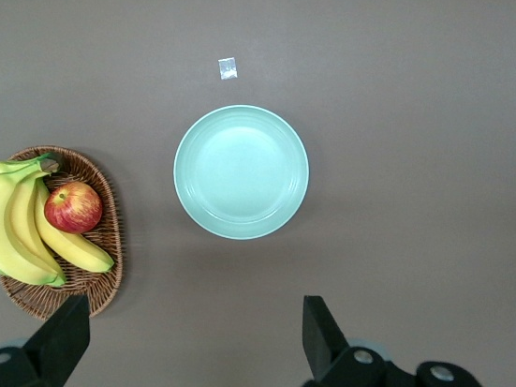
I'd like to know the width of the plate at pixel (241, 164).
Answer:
19.7 cm
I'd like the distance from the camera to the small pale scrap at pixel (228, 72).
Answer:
54.0 cm
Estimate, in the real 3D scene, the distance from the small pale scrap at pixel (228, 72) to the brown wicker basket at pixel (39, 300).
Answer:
46.8 cm
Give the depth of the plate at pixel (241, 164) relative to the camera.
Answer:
54.8 cm
